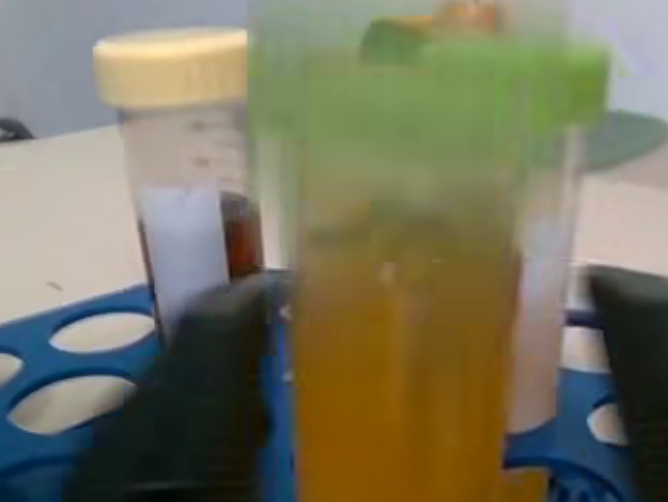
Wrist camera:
> Guess how far the surface at [518, 91] is from the lens.
[A] 0.09 m
[B] 0.15 m
A
> Guess how far the yellow tube at [398, 390] is from the lens.
[A] 0.05 m
[B] 0.09 m
B
> Guess how far the surface at [636, 2] is from the lens.
[A] 0.13 m
[B] 0.59 m
[C] 0.28 m
B
> Guess how far the surface at [176, 292] is from the lens.
[A] 0.16 m
[B] 0.08 m
[C] 0.04 m
A
> Guess how far the surface at [381, 448] is from the lens.
[A] 0.05 m
[B] 0.09 m
B
> Guess how far the surface at [479, 265] is from the lens.
[A] 0.12 m
[B] 0.08 m
B
> distance camera the surface at [49, 497]
[A] 0.32 m
[B] 0.15 m
B
> Now find how far the surface at [49, 497] is from the yellow tube at [398, 390].
[A] 0.06 m
[B] 0.04 m
[C] 0.09 m
C
